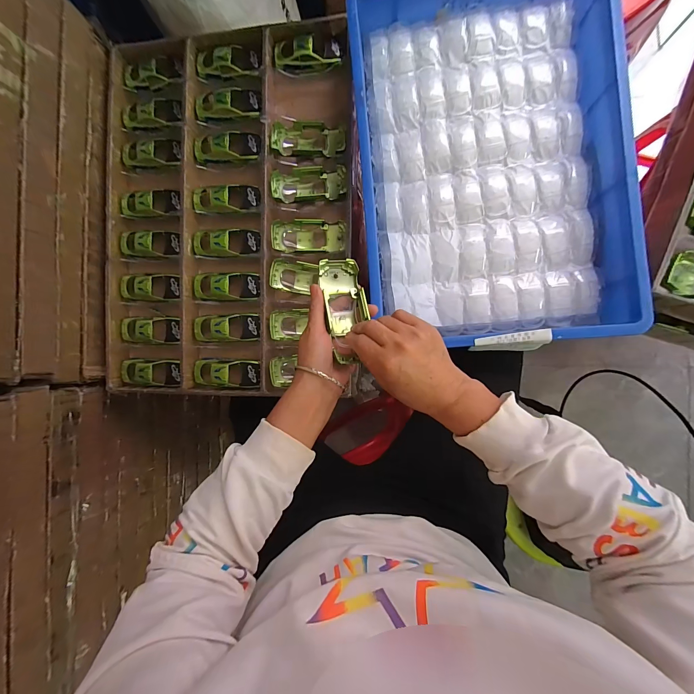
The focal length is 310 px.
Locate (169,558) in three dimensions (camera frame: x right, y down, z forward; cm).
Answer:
(-16.0, 19.1, 27.7)

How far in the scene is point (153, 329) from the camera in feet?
1.869

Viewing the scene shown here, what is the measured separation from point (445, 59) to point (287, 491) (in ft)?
2.217

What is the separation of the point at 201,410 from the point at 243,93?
745mm

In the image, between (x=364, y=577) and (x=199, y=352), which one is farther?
(x=199, y=352)

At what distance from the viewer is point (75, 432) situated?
530 millimetres

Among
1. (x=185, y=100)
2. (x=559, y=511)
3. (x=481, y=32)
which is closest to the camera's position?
(x=559, y=511)

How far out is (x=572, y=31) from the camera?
477 mm

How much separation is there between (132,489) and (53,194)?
22.70 inches

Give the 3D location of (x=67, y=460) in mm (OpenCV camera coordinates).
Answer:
(-469, 190, 515)

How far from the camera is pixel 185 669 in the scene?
199 millimetres

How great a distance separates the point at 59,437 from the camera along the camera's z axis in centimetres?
50.4

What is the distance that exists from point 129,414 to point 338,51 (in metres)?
0.830

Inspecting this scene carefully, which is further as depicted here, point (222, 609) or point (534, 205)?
point (534, 205)

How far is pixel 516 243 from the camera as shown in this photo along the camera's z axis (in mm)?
462

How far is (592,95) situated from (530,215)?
0.193 m

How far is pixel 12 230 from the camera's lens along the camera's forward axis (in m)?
0.443

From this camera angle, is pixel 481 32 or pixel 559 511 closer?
pixel 559 511

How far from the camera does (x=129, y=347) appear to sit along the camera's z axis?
1.970 feet

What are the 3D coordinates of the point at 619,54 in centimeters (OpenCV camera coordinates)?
(36.7, -39.4, 41.4)

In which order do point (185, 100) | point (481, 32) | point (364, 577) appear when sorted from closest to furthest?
1. point (364, 577)
2. point (481, 32)
3. point (185, 100)

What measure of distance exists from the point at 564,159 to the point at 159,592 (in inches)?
28.40

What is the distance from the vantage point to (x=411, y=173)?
49.4cm
